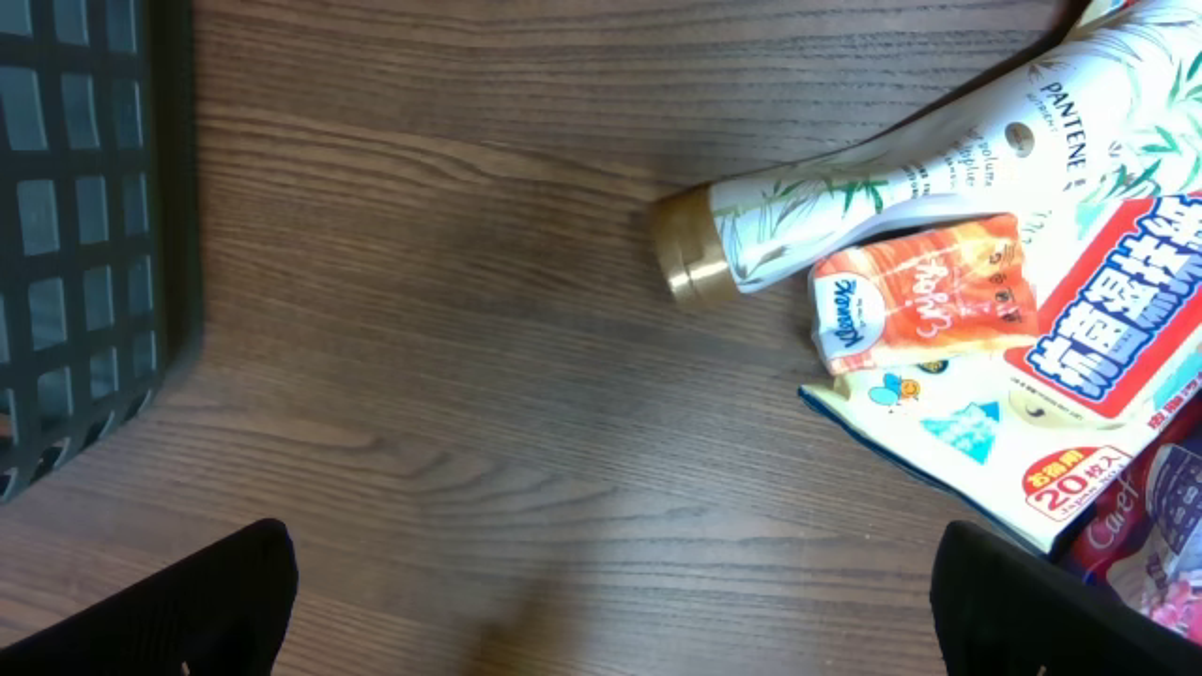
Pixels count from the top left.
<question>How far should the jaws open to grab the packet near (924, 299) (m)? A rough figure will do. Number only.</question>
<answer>0.05</answer>
